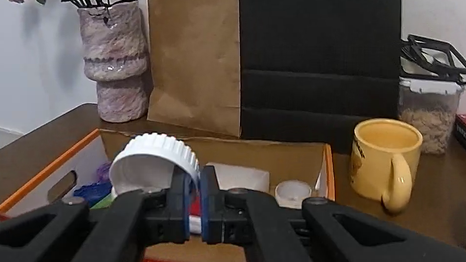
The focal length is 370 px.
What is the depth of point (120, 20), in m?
0.672
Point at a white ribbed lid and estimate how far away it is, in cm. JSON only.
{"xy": [156, 163], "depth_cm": 14.5}
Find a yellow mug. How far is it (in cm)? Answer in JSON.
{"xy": [385, 161], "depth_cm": 38.7}
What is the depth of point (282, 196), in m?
0.410
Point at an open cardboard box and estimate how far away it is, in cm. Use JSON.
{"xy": [326, 166], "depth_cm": 38.7}
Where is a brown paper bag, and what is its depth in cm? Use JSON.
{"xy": [194, 53], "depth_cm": 65.8}
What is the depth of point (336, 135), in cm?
53.4
